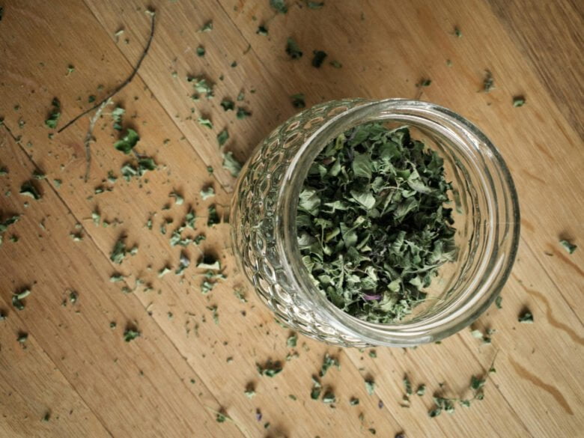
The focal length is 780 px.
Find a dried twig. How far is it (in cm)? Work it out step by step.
Location: (123, 84)
Opposite edges: (60, 132), (154, 13)
Apparent size = sqrt((154 - 60)**2 + (132 - 13)**2) = 152 px
True size ~ 6.3 cm
Distance = focal length * true size / apparent size = 780 * 6.3 / 152 = 32.3 cm
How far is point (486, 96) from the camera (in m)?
0.332
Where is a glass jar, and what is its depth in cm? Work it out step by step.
Location: (471, 222)
Opposite edges: (230, 218), (518, 227)
Apparent size = sqrt((518 - 230)**2 + (227 - 218)**2) = 288 px
True size ~ 10.3 cm
Distance = focal length * true size / apparent size = 780 * 10.3 / 288 = 27.9 cm
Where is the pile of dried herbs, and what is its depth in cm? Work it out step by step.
Location: (376, 221)
Opposite edges: (373, 320), (377, 124)
Apparent size = sqrt((377 - 373)**2 + (320 - 124)**2) = 196 px
True size ~ 7.0 cm
Distance = focal length * true size / apparent size = 780 * 7.0 / 196 = 27.9 cm
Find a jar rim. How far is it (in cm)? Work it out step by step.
Location: (496, 207)
Opposite edges: (362, 101), (449, 335)
Apparent size = sqrt((449 - 362)**2 + (335 - 101)**2) = 250 px
True size ~ 8.5 cm
Distance = focal length * true size / apparent size = 780 * 8.5 / 250 = 26.5 cm
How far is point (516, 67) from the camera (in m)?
0.334
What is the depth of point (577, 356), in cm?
34.5
